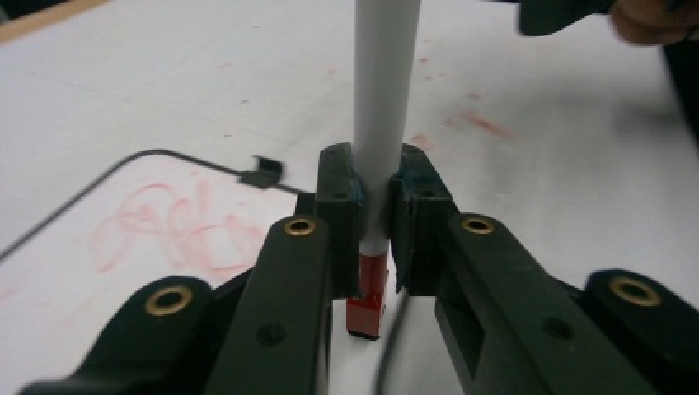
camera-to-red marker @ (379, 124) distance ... 8.1 cm
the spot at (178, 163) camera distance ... 18.6 cm
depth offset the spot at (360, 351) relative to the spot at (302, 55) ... -16.0 cm
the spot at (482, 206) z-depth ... 17.3 cm
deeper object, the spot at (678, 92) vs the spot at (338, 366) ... The spot at (678, 92)
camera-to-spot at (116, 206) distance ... 16.6 cm
